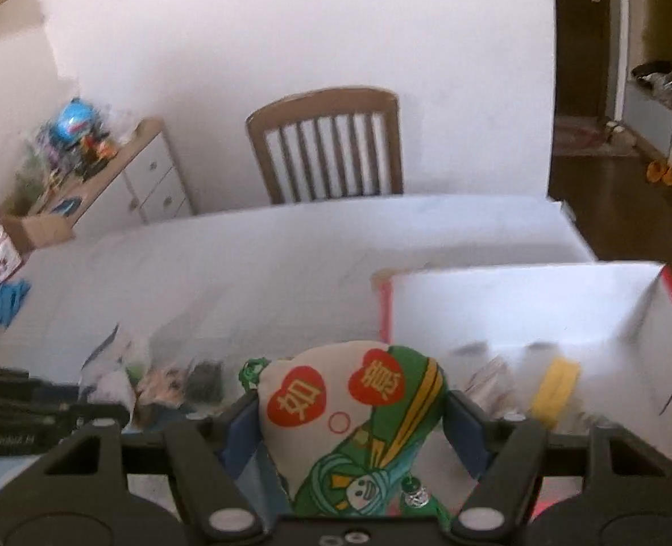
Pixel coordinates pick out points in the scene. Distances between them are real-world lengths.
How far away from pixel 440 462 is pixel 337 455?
267 mm

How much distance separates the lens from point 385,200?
684 millimetres

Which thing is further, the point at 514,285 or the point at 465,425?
the point at 514,285

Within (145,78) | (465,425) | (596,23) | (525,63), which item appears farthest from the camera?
(596,23)

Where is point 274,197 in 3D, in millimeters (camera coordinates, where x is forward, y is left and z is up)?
(1357, 201, 245)

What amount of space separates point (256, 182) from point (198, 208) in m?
0.252

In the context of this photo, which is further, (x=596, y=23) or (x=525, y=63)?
(x=596, y=23)

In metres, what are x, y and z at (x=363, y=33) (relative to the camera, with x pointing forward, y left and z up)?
(1.102, -0.070, 0.705)

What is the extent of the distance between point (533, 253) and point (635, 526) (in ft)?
1.757

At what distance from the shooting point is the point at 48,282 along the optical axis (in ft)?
2.362

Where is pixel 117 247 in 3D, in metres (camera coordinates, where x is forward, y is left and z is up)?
(0.751, 0.427, 0.056)

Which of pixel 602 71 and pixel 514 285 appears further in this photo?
pixel 602 71

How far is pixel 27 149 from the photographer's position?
0.962 meters

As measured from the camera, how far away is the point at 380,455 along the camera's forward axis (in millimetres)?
114

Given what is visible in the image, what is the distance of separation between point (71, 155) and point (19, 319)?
0.670m

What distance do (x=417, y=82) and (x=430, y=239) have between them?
2.675 ft

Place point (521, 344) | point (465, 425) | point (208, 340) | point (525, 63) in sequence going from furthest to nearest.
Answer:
point (525, 63) > point (208, 340) > point (521, 344) > point (465, 425)

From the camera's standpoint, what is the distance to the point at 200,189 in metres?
1.466

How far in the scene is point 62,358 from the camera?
53.8cm

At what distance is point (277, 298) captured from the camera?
0.547 metres

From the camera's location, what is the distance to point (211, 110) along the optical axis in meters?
1.277

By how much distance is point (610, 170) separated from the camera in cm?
209.0

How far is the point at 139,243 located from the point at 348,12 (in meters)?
0.865
